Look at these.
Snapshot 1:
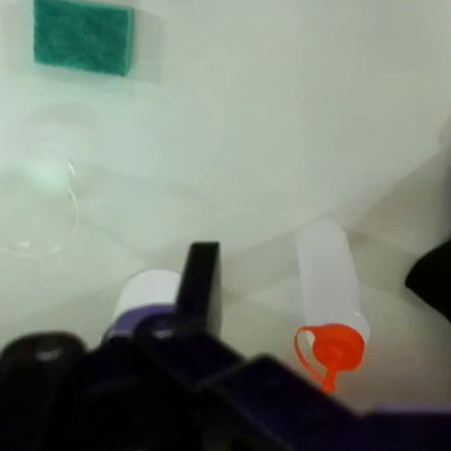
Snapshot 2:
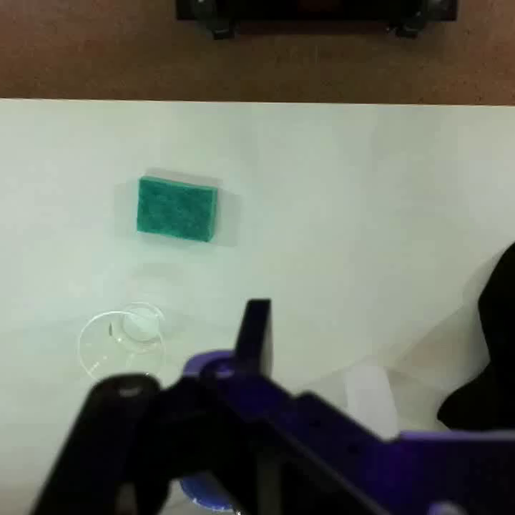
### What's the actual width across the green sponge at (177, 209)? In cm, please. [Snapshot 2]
8.6 cm.

